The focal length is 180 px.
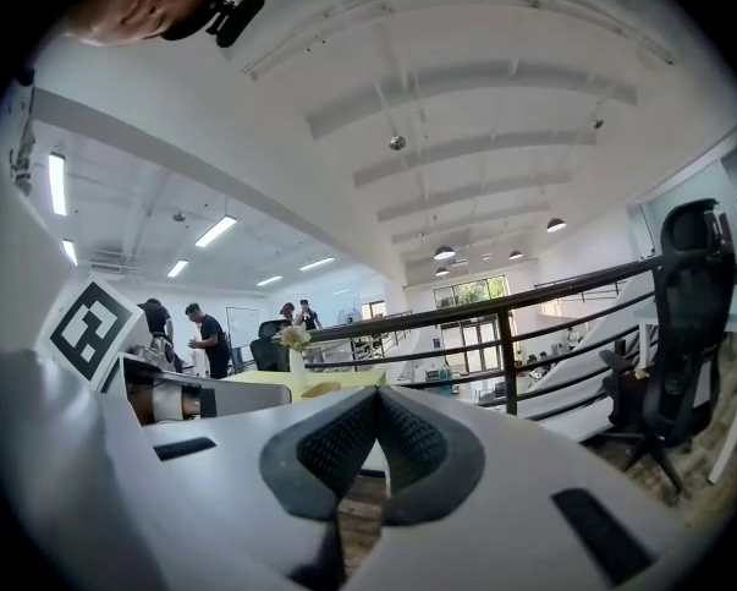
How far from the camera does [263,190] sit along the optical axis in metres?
1.44

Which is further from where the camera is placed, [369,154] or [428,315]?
[369,154]

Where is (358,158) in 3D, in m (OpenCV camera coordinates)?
(-0.185, -2.363, 2.765)

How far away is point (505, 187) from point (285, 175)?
4826 mm

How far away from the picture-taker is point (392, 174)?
3205mm

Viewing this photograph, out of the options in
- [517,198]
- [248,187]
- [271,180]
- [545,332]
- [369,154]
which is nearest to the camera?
[545,332]

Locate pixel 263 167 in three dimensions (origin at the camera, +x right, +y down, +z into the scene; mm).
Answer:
(-1002, -1214, 1416)

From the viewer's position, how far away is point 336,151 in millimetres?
2504

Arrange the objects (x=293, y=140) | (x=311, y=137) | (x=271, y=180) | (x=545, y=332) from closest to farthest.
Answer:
1. (x=545, y=332)
2. (x=271, y=180)
3. (x=293, y=140)
4. (x=311, y=137)

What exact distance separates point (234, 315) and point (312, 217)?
3364mm

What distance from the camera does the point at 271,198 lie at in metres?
1.53

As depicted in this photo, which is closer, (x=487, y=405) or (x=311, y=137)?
(x=487, y=405)

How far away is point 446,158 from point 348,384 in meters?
3.87

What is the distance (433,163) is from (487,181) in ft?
5.61

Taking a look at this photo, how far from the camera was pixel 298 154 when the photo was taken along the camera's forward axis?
191.2cm

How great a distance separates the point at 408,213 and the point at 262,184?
3788 millimetres

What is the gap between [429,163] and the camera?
9.649ft

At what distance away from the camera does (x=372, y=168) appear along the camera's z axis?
304.8 centimetres

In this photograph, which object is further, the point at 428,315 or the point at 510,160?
the point at 510,160

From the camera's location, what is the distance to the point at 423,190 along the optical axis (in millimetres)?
3794

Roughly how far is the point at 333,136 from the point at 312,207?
1.25 meters

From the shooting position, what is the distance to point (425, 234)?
5462mm

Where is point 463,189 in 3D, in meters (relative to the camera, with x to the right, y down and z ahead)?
(2.290, -2.595, 3.800)
